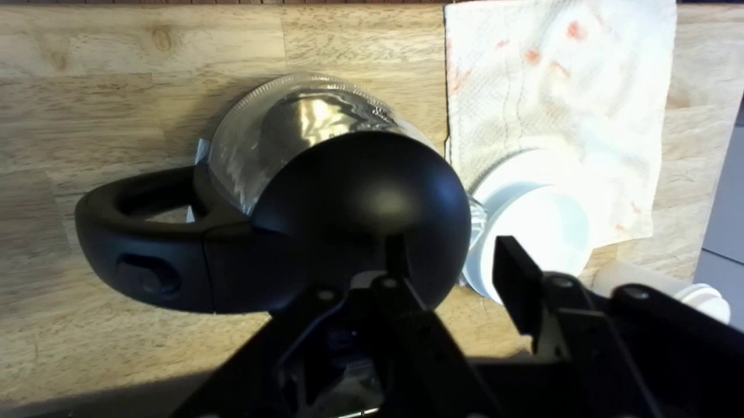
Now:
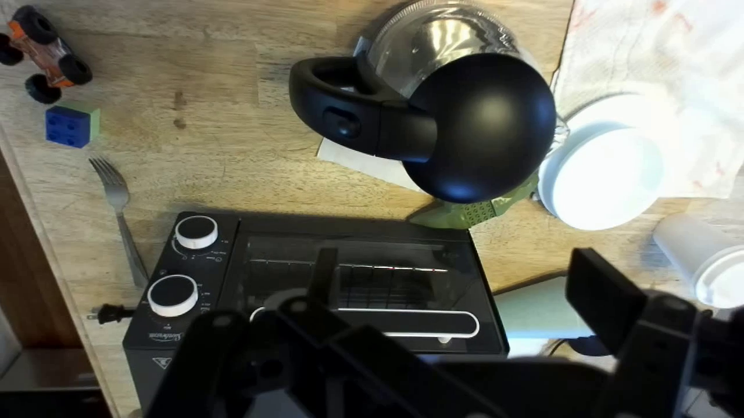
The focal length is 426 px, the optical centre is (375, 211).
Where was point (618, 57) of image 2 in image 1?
[508, 114]
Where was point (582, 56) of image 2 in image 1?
[470, 119]
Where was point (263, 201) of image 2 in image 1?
[108, 377]
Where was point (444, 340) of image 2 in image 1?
out of view
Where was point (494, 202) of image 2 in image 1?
hidden
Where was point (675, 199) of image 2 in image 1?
[603, 248]
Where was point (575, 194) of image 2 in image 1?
hidden
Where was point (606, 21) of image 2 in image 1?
[485, 79]
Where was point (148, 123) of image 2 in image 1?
out of view
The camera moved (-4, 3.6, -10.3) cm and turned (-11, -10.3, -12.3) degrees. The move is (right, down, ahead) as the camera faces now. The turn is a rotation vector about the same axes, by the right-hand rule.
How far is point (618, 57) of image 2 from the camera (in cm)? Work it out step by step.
Same point in image 1: (508, 114)
Lens distortion: small
Corrected for the turn = (508, 114) rotated by (11, 10.3, 12.3) degrees = (640, 56)
Parallax in x = 640 - 618 = 22 px
Pixels from centre = 640 - 375 = 265 px
Depth = (focal length * move right - pixels from centre * move ahead) / parallax = (426 * (-4) - 265 * (-10.3)) / 22 = (-1704 - (-2729.5)) / 22 = 1025.5 / 22 = 46.6 cm
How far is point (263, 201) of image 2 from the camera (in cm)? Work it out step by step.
Same point in image 1: (108, 377)
Lens distortion: small
Corrected for the turn = (108, 377) rotated by (11, 10.3, 12.3) degrees = (196, 234)
Parallax in x = 196 - 263 = -67 px
Pixels from centre = 196 - 375 = -179 px
Depth = (focal length * move right - pixels from centre * move ahead) / parallax = (426 * (-4) - (-179) * (-10.3)) / (-67) = (-1704 - 1843.7) / (-67) = -3547.7 / (-67) = 53.0 cm
